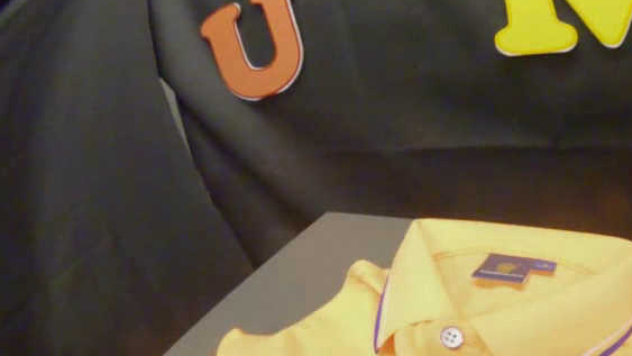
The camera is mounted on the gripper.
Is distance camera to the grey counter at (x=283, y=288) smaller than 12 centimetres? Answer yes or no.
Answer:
no
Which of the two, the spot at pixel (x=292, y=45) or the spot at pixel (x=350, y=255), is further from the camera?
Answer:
the spot at pixel (x=292, y=45)
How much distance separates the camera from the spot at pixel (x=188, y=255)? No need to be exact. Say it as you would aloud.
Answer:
eighty-nine centimetres
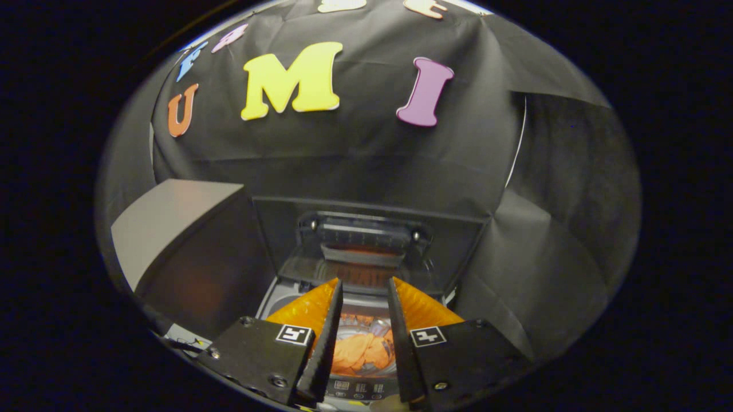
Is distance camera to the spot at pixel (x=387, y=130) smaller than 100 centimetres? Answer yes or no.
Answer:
yes
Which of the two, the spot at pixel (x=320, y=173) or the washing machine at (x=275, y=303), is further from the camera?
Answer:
the spot at pixel (x=320, y=173)
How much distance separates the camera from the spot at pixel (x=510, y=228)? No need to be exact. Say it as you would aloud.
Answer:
forty-seven centimetres
